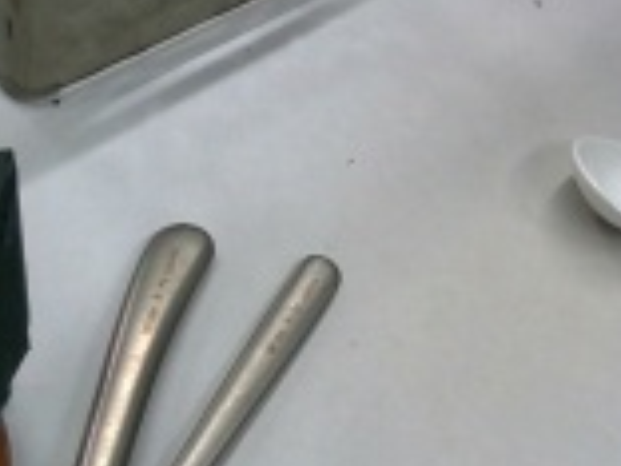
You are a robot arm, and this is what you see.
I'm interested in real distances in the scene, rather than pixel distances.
The estimated distance from pixel (360, 324) to pixel (268, 384) is 35 mm.
Weighing pixel (431, 189) against pixel (177, 444) for camera distance, the nearer is pixel (177, 444).
Pixel (467, 424) sits 241 mm from the camera.
From the look of it, pixel (268, 384) is 229 mm from the camera.
Seen from the camera, pixel (93, 328) lies at a depth of 225 mm.
Pixel (360, 324) is at a depth of 250 mm.
From the viewpoint of this photo, pixel (201, 240) is 245 mm away.
